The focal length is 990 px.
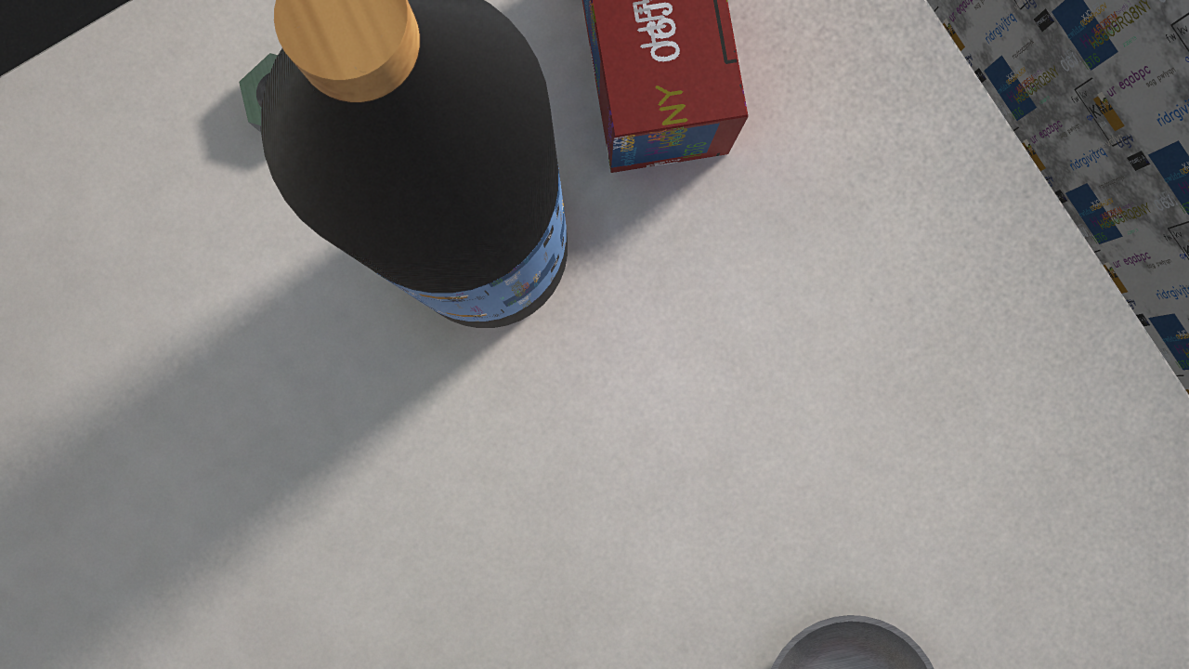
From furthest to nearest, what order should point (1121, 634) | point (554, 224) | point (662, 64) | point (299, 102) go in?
point (1121, 634) → point (662, 64) → point (554, 224) → point (299, 102)

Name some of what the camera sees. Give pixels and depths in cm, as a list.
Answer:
- bottle [421, 150]: 26.0 cm

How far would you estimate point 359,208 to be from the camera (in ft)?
0.910

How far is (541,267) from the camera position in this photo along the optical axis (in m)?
0.424

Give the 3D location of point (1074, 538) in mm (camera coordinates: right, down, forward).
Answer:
(253, 107, 521)

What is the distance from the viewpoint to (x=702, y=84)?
46.8 centimetres

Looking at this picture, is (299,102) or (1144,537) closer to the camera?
(299,102)

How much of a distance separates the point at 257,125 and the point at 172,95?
0.196ft

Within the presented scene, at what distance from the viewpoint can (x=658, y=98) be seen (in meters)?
0.467

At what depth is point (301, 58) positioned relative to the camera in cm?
22.1

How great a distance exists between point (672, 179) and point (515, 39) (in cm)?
24.9

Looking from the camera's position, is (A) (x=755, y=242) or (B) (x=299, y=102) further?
(A) (x=755, y=242)

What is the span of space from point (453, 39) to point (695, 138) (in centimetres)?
24.9

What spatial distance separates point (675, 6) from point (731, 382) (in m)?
0.193

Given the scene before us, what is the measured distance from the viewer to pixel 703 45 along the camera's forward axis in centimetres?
47.0

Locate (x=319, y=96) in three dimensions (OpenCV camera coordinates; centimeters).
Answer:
(-6.8, -5.9, 24.3)

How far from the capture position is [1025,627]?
20.37 inches

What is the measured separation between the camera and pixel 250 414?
20.65 inches
